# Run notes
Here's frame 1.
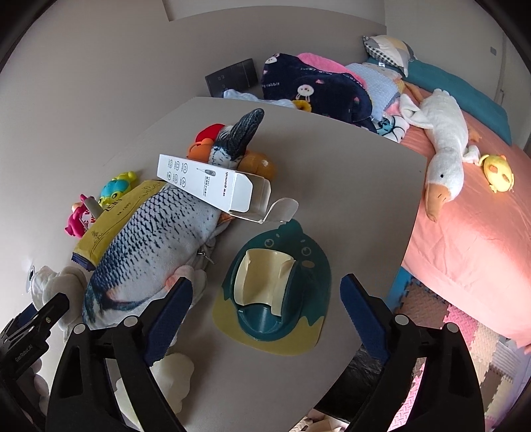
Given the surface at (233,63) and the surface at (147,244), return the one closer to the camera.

the surface at (147,244)

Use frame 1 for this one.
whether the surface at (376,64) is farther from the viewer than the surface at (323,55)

yes

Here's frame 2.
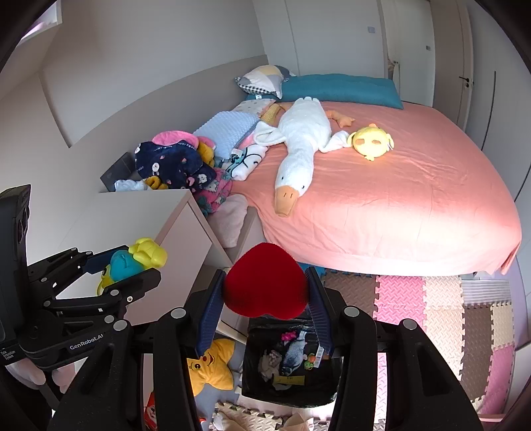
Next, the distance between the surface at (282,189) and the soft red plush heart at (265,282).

62.9 centimetres

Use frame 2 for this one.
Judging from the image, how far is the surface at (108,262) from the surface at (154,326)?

14.8 centimetres

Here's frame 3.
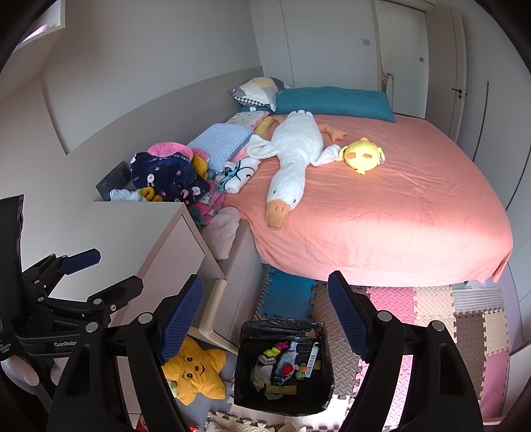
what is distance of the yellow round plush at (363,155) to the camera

83.8 centimetres

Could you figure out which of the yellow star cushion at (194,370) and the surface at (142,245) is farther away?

the yellow star cushion at (194,370)

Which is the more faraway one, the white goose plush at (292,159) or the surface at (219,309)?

the white goose plush at (292,159)

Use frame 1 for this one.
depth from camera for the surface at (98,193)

26.1 centimetres

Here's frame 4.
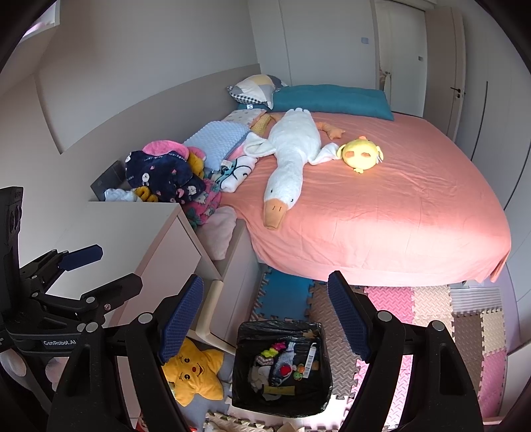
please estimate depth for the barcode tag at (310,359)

71.4 centimetres

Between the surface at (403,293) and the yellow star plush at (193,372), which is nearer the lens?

the yellow star plush at (193,372)

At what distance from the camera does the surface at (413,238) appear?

65.2 centimetres

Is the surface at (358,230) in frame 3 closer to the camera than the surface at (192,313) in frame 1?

no

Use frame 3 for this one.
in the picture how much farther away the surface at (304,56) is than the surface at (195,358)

121.9 centimetres

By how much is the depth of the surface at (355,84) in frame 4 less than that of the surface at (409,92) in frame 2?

42.8 centimetres

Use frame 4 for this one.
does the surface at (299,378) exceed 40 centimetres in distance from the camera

yes

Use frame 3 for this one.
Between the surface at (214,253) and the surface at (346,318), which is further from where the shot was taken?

the surface at (214,253)

